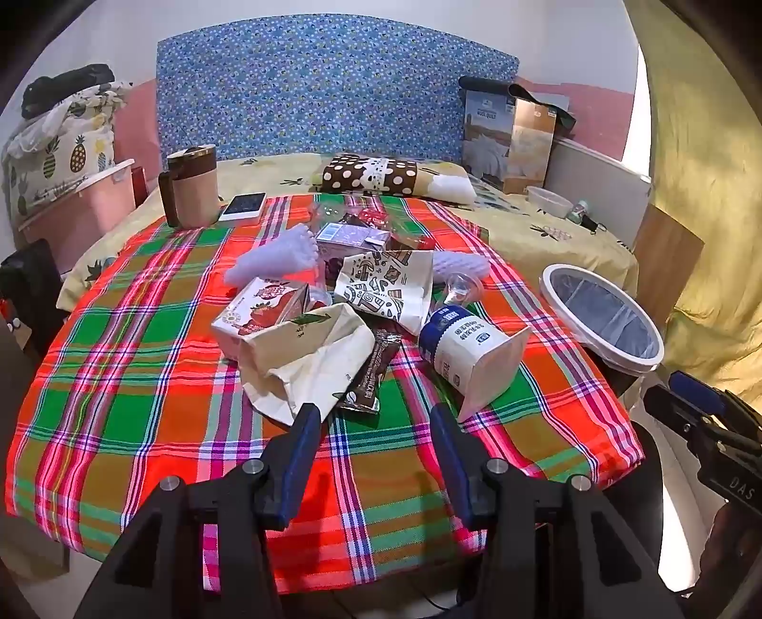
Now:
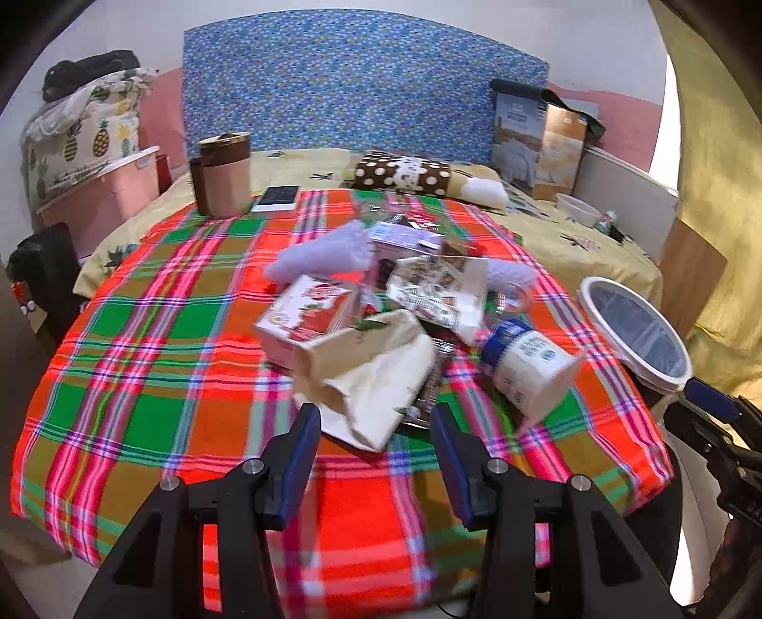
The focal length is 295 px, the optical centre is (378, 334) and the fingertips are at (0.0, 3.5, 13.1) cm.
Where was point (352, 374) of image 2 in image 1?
[295, 364]
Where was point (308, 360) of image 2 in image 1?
[251, 352]
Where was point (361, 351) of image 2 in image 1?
[302, 343]
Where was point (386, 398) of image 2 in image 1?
[325, 385]
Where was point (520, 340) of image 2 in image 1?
[456, 325]
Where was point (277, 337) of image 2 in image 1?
[230, 335]
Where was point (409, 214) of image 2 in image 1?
[361, 215]
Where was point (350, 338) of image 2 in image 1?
[291, 331]
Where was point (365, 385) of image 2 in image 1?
[307, 374]
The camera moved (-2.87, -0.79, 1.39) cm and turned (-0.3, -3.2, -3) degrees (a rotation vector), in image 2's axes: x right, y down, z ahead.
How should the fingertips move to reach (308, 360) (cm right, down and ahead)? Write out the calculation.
Same point in image 1: (251, 352)
Lens distortion: too large to triangulate
Depth by eye: about 14.9 cm
Right of the camera = (x - centre x) * depth / focal length = (308 - 378) * 14.9 / 295 = -3.5 cm
Down from the camera = (y - centre y) * depth / focal length = (360 - 334) * 14.9 / 295 = 1.3 cm
From the fingertips = (right, down, depth) - fingertips = (-3.5, 1.3, 14.9) - (0.0, 3.5, 13.1) = (-3.5, -2.2, 1.8) cm
Between the fingers? no
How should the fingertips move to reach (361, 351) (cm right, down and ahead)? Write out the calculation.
Same point in image 1: (302, 343)
Lens distortion: small
With the camera's turn undone = (302, 343) rotated by (0.3, 3.2, 3) degrees = (319, 338)
Parallax in x = 319 - 361 = -42 px
Pixels from centre = 319 - 378 = -59 px
Depth = (focal length * move right - pixels from centre * move ahead) / parallax = (295 * (-2.87) - (-59) * 1.39) / (-42) = (-846.65 - (-82.01)) / (-42) = -764.64 / (-42) = 18.2 cm
Right of the camera = (x - centre x) * depth / focal length = (361 - 378) * 18.2 / 295 = -1.0 cm
Down from the camera = (y - centre y) * depth / focal length = (351 - 334) * 18.2 / 295 = 1.0 cm
From the fingertips = (right, down, depth) - fingertips = (-1.0, 1.0, 18.2) - (0.0, 3.5, 13.1) = (-1.0, -2.5, 5.1) cm
Between the fingers? no
